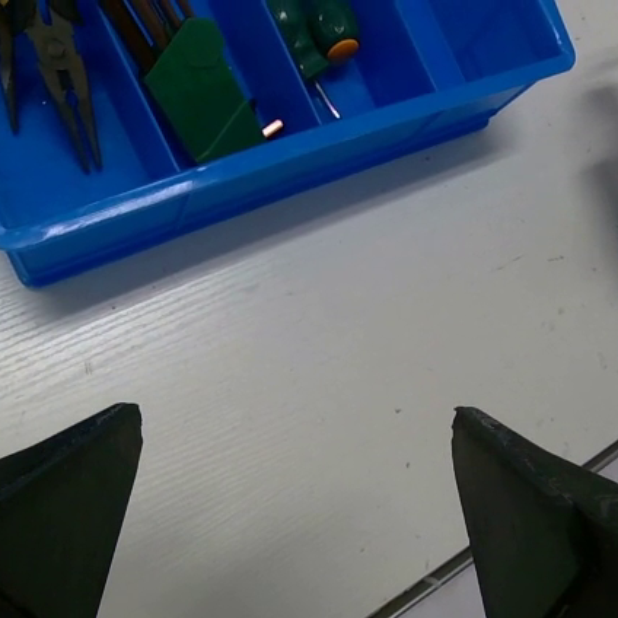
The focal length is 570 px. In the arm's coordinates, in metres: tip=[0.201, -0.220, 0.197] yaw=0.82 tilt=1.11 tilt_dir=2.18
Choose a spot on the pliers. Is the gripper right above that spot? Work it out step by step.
Pliers: pixel (54, 72)
Spot straight below the gripper: (180, 441)
Gap right in the picture ≈ -0.077 m
Gap up in the picture ≈ 0.177 m
Picture right, in the arm's axes = (cos(yaw), sin(yaw)) = (cos(0.82), sin(0.82)) = (0.682, 0.731)
Picture up, in the arm's axes = (-sin(yaw), cos(yaw)) = (-0.731, 0.682)
Move = gap right × picture right + gap up × picture up = -0.077 × (0.682, 0.731) + 0.177 × (-0.731, 0.682) = (-0.182, 0.064) m
Goal = tip + move = (0.201, -0.220) + (-0.182, 0.064) = (0.019, -0.156) m
Distance to move = √((-0.182)² + 0.064²) = 0.193 m
Lined up (within 0.02 m)? 0.193 ≥ 0.02, so no
